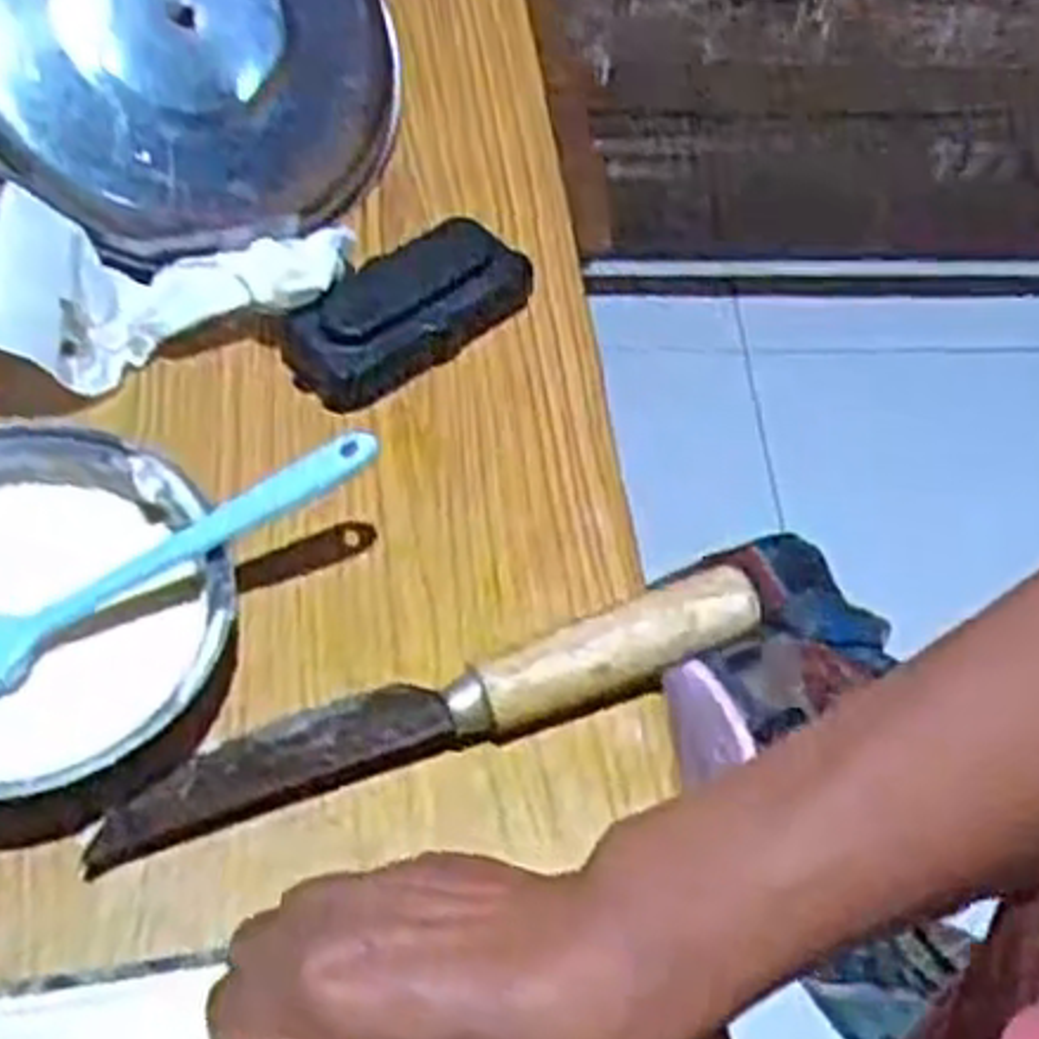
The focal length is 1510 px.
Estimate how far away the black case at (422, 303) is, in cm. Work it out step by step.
Opposite edges: (293, 380), (517, 251)
Physical size ≈ 10.7 cm
Size in the image = √((517 - 293)² + (380 - 251)²) = 258 px
Depth = focal length · physical size / size in the image = 1510 · 10.7 / 258 = 62.6 cm
